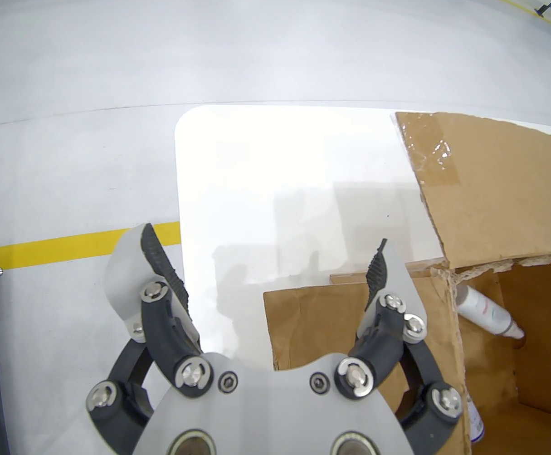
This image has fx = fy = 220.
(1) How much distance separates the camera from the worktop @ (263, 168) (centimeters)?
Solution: 29.6 cm
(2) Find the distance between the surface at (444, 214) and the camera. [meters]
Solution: 0.136 m
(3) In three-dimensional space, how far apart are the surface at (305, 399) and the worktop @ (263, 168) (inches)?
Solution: 10.8 in
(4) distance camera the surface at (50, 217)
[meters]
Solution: 0.788 m
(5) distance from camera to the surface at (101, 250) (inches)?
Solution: 32.1 in
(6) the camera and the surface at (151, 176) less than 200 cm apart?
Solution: yes
